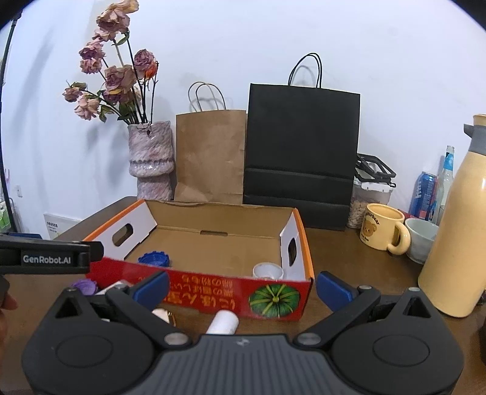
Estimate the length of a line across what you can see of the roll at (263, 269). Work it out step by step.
Actual size ~ 4.6 cm
Endpoints: (252, 269), (283, 271)
Size in the image = sqrt((283 - 252)**2 + (271 - 269)**2) = 31 px
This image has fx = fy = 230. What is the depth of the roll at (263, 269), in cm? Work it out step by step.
Depth = focal length * actual size / size in the image = 230 * 4.6 / 31 = 34.1 cm
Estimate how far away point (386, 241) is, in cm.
41.7
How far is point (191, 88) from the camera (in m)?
0.564
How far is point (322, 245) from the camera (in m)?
0.450
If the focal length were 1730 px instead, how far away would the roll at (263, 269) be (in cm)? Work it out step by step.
Depth = focal length * actual size / size in the image = 1730 * 4.6 / 31 = 256.7 cm
